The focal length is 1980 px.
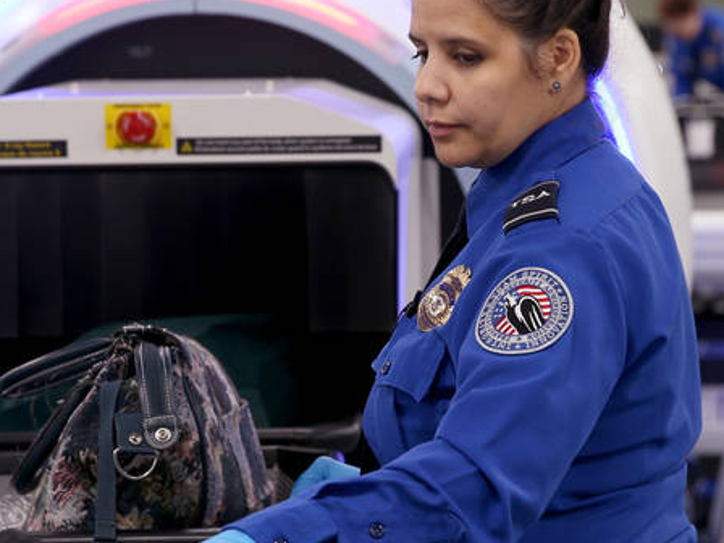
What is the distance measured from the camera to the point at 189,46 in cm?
313

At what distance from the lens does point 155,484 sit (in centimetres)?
196

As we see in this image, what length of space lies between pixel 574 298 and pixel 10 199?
1134mm

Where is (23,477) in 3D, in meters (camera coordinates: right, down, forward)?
(-0.34, 0.21, 2.00)

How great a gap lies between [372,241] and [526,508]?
104cm

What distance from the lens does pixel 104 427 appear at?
1.92 m

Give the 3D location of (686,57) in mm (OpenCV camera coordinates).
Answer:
(1484, -980, 9221)

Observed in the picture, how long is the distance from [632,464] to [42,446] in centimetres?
61

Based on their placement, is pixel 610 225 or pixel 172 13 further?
pixel 172 13

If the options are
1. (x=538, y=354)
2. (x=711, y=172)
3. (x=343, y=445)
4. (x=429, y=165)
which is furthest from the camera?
(x=711, y=172)

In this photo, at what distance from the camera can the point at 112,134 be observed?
244 cm

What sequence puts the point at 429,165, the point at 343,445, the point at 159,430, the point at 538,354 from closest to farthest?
1. the point at 538,354
2. the point at 159,430
3. the point at 343,445
4. the point at 429,165

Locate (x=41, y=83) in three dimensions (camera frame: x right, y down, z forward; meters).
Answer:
(-0.51, -0.30, 3.15)

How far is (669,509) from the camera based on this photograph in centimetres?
183

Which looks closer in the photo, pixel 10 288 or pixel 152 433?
pixel 152 433

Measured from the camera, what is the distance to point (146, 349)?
197cm

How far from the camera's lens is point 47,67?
10.3 feet

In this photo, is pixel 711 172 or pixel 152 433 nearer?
pixel 152 433

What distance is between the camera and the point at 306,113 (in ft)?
7.90

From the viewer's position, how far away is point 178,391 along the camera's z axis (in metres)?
1.98

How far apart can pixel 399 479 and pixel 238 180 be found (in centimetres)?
115

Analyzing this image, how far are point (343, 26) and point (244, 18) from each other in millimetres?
237

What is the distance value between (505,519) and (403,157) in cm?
97
